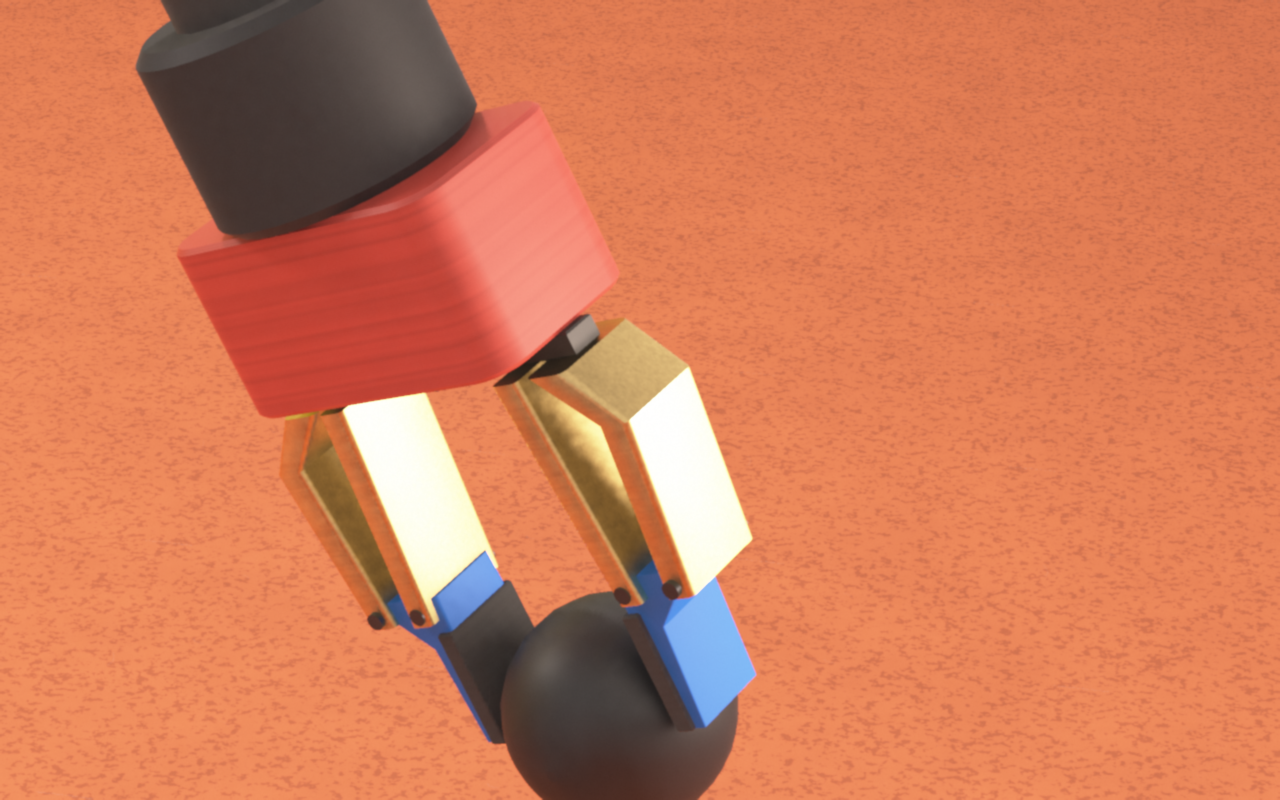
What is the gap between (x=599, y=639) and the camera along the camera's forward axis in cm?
83.7

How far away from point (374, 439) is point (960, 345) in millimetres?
1194

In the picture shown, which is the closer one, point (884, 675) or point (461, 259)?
point (461, 259)

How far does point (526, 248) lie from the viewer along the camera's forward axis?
2.595ft

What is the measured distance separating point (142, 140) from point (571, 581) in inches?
32.51

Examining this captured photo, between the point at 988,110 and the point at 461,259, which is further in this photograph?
the point at 988,110

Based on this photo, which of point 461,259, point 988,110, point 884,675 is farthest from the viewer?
point 988,110

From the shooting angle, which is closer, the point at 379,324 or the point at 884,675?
the point at 379,324

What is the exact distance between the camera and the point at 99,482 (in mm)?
1776

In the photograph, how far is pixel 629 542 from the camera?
2.670ft

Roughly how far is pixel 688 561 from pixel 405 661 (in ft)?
2.570

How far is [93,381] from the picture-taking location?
6.303ft

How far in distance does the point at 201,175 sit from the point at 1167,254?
1460 millimetres

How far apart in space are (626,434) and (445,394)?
1.131m

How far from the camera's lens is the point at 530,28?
107.35 inches

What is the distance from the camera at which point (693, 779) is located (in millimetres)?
842

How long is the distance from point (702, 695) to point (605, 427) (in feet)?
0.245

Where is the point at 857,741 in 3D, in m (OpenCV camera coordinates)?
(0.091, 0.143, 1.504)

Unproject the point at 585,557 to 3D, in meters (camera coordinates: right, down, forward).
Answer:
(-0.026, 0.074, 1.695)

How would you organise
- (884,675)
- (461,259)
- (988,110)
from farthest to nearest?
1. (988,110)
2. (884,675)
3. (461,259)

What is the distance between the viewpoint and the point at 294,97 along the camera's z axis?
776mm

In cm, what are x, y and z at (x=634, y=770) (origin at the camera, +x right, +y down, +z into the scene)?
(-0.1, 8.6, 83.3)

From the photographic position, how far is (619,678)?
83.2 cm
